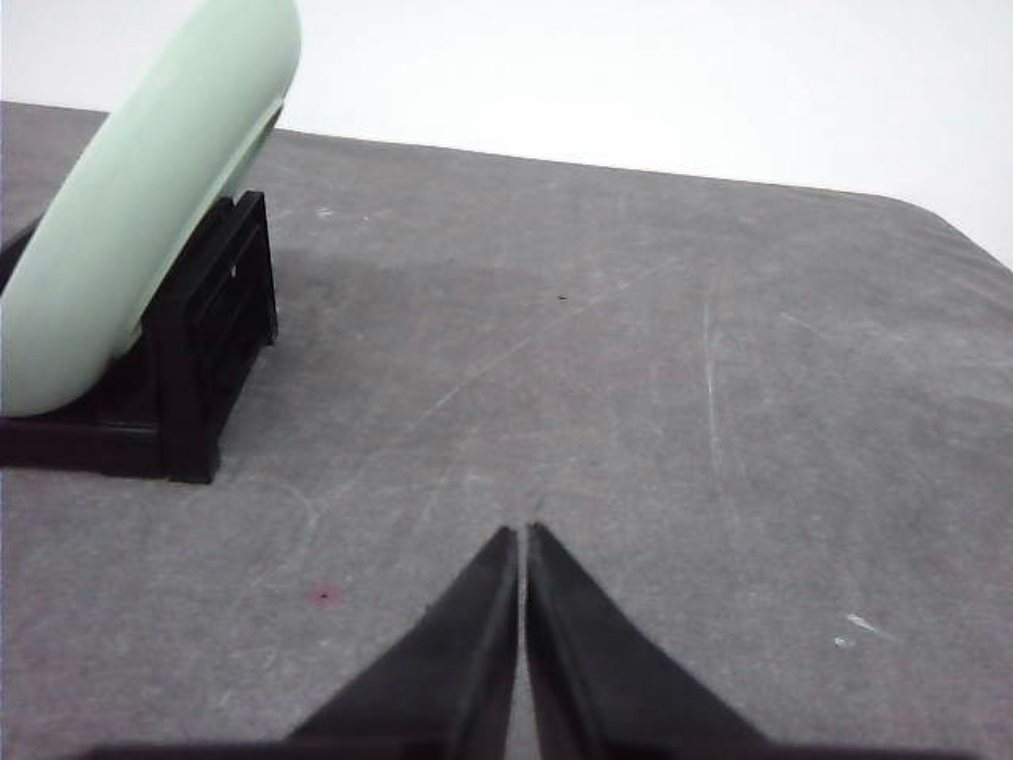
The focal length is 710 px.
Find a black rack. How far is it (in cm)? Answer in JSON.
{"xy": [152, 418], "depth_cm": 27.4}
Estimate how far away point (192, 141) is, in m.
0.209
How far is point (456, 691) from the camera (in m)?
0.074
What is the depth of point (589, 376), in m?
0.379
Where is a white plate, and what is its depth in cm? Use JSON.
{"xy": [174, 149], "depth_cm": 20.5}
